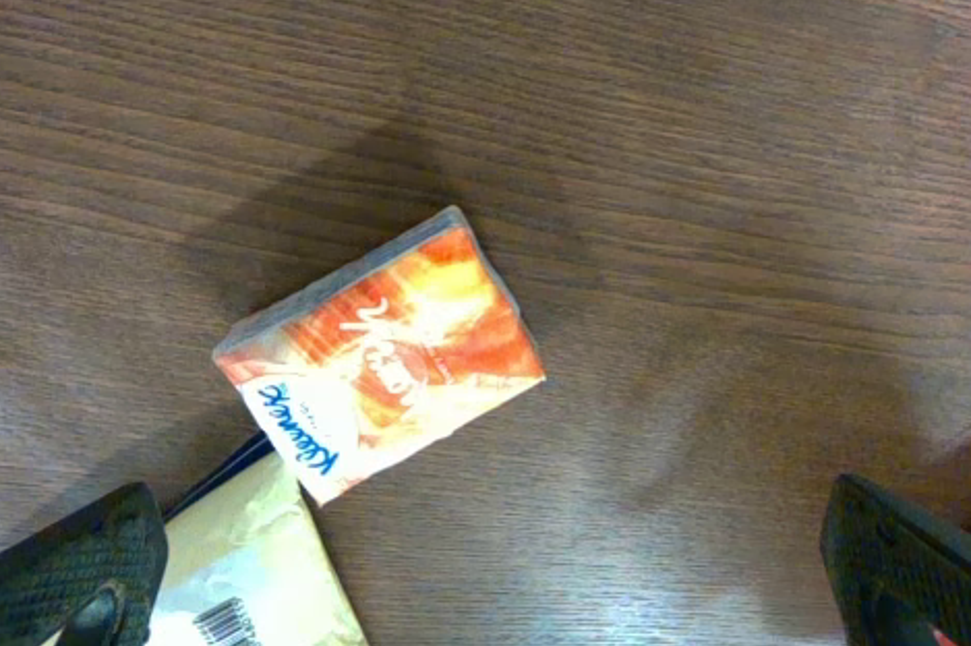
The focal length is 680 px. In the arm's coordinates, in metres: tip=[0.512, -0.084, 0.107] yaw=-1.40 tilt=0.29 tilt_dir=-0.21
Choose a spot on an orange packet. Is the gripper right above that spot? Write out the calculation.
Orange packet: at (388, 353)
Where the gripper would land: (459, 348)
Offset right in the image ≈ -0.018 m
Offset up in the image ≈ 0.000 m
Image right, in the arm's axes = (cos(yaw), sin(yaw)) = (cos(-1.40), sin(-1.40)) = (0.170, -0.985)
Image up, in the arm's axes = (-sin(yaw), cos(yaw)) = (0.985, 0.170)
Move = offset right × image right + offset up × image up = -0.018 × (0.170, -0.985) + 0.000 × (0.985, 0.170) = (-0.003, 0.018) m
Goal = tip + move = (0.512, -0.084) + (-0.003, 0.018) = (0.509, -0.066) m
Length of the move = √((-0.003)² + 0.018²) = 0.018 m
Lined up (within 0.02 m)? 0.018 < 0.02, so yes
